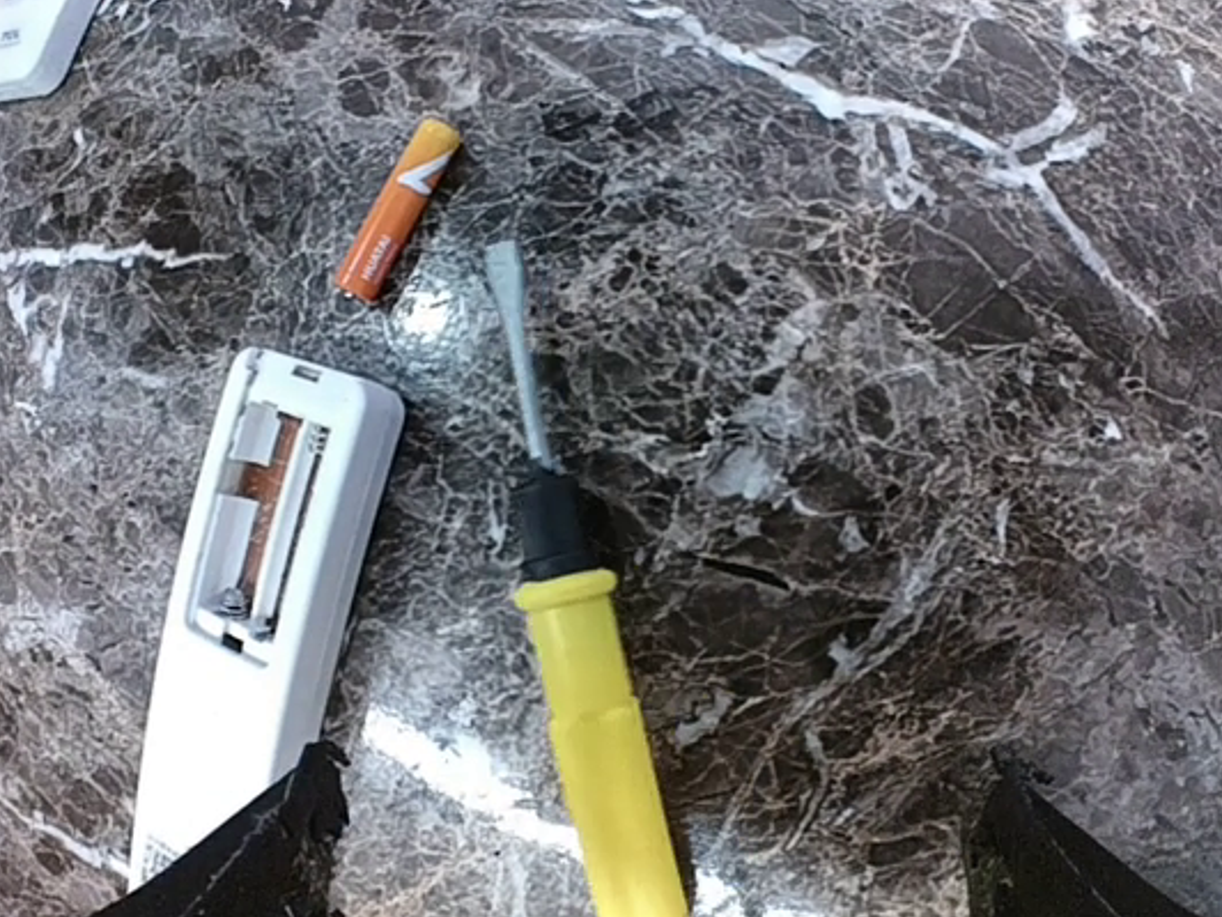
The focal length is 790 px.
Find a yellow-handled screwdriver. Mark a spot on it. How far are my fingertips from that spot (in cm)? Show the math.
Where the fingertips would meet: pixel (651, 824), depth ≈ 9.4 cm
Yellow-handled screwdriver: pixel (596, 731), depth ≈ 13.2 cm
Forward = object depth − fingertip depth = 13.2 − 9.4 = 3.8 cm
Right of the fingertips ≈ -1.0 cm
Down from the fingertips ≈ 0.2 cm
Total distance = √(forward² + right² + down²) = √(3.8² + (-1.0)² + 0.2²) = 3.9 cm
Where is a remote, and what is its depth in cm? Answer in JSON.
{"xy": [40, 14], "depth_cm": 18.4}
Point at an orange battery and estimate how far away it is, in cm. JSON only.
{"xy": [387, 228], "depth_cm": 16.0}
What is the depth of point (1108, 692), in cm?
13.7
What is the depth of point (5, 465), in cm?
17.9
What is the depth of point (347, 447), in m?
0.14
